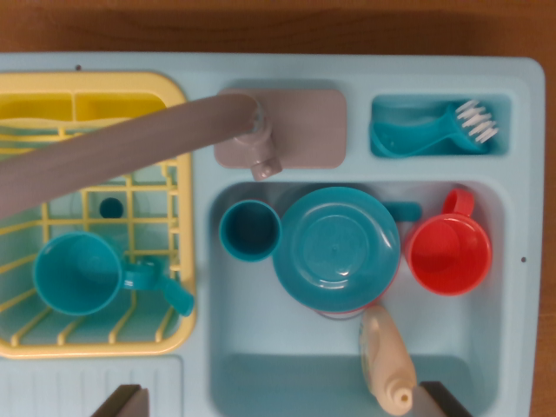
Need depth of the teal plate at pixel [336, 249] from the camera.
0.338 m
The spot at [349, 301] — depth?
0.336 m
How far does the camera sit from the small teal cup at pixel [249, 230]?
0.332 m
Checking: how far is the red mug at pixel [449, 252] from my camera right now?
0.338 m
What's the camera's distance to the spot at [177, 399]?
0.309 m
